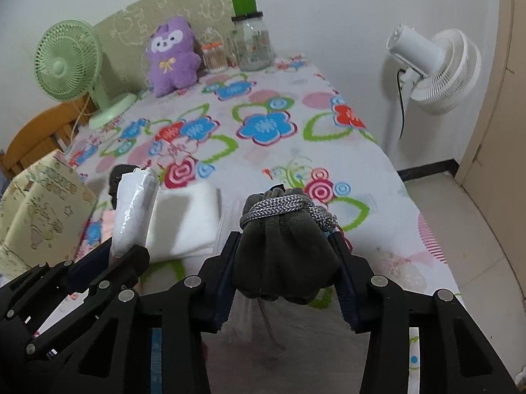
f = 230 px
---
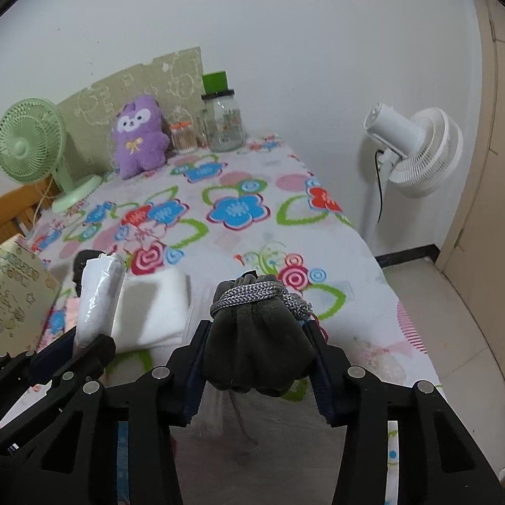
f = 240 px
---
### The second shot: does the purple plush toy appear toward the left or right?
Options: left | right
left

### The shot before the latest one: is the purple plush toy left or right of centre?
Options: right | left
left

